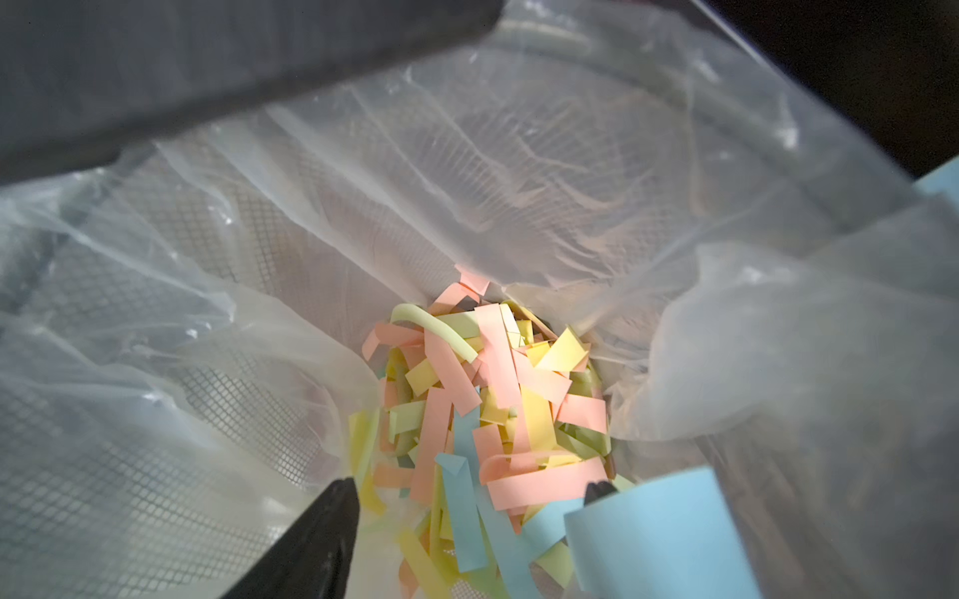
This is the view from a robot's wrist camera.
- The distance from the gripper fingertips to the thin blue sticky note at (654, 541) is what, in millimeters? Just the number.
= 48
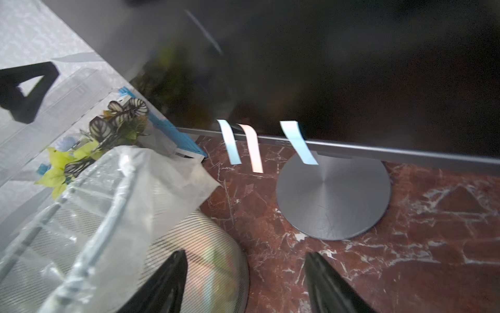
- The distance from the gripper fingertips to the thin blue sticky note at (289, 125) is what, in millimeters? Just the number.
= 133
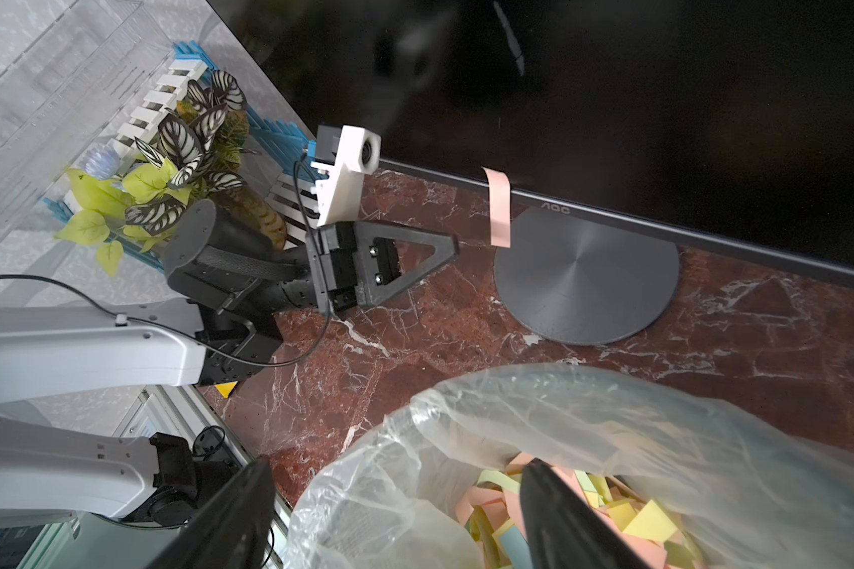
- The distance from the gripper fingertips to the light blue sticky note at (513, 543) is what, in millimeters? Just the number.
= 261
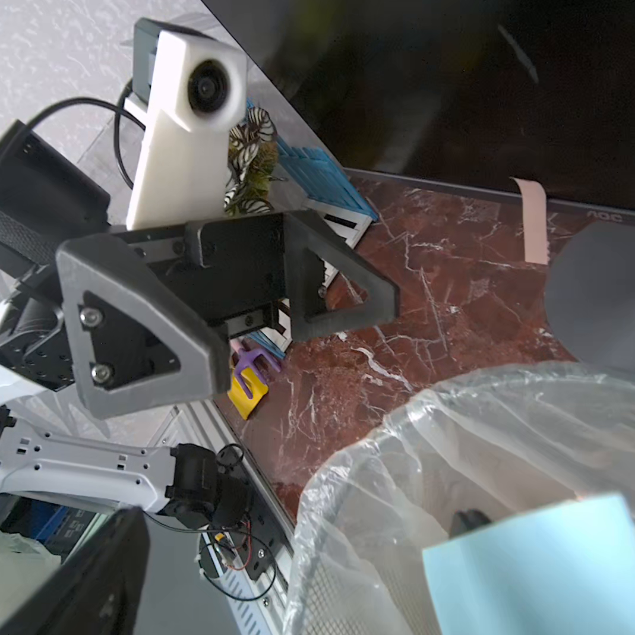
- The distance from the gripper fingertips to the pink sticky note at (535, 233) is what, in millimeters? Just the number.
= 318
